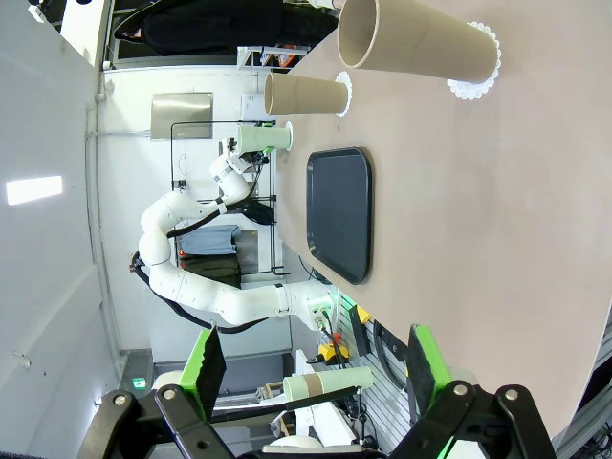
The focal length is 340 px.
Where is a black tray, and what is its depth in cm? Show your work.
Location: (338, 191)
Edges: (339, 149), (339, 273)
Size in pixels = 273 - 149 = 124 px
Actual size ≈ 26.6 cm
Depth = focal length × actual size / size in pixels = 340 × 26.6 / 124 = 72.9 cm
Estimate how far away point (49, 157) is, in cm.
254.7
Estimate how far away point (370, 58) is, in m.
0.27
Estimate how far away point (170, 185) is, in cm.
413.5
